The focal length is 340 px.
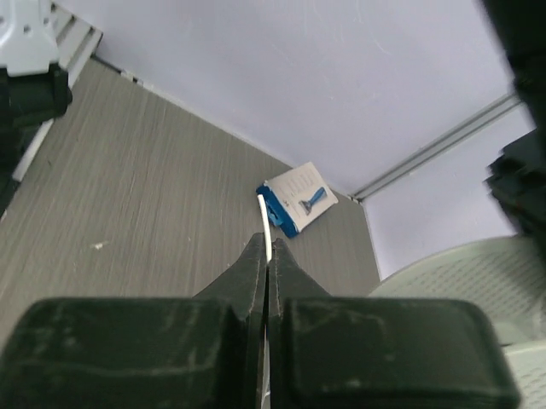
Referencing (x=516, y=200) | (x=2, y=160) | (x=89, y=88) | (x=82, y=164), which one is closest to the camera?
(x=516, y=200)

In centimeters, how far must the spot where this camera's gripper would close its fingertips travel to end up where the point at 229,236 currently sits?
40.7

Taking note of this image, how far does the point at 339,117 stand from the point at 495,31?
2.069 ft

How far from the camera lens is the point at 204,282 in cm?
47.6

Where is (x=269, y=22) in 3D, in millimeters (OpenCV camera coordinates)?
(-9, -316, 577)

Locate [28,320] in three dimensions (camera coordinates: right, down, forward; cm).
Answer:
(-2.5, 1.2, 3.4)

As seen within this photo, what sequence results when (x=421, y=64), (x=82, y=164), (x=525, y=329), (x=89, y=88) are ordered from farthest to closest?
(x=421, y=64) > (x=89, y=88) > (x=82, y=164) > (x=525, y=329)

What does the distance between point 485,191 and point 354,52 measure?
39.9 centimetres

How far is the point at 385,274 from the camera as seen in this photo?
2.668ft

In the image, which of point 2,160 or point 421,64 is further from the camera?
point 421,64

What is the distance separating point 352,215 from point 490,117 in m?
0.373

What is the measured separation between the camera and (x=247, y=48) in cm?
61.3

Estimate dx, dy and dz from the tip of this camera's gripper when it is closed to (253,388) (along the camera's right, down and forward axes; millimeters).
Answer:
(-2, 22, -77)

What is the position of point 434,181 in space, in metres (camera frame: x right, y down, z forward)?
(0.387, -0.056, 0.802)

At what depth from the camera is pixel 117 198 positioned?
453mm

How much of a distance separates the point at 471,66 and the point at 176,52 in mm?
572

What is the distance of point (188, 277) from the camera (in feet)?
1.522

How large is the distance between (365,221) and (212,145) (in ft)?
1.493

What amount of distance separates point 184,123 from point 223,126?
0.318ft

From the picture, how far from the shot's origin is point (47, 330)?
0.033m

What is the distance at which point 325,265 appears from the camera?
674 mm

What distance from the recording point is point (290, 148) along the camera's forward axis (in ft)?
2.679

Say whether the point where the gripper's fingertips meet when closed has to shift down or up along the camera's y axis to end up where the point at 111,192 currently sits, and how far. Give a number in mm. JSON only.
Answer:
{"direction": "up", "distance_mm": 33}

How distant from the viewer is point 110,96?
1.741 feet

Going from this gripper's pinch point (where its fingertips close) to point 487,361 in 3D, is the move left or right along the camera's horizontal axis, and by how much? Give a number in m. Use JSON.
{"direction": "right", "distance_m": 0.023}

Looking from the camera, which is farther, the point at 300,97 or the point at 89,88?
the point at 300,97

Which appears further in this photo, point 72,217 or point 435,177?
point 435,177
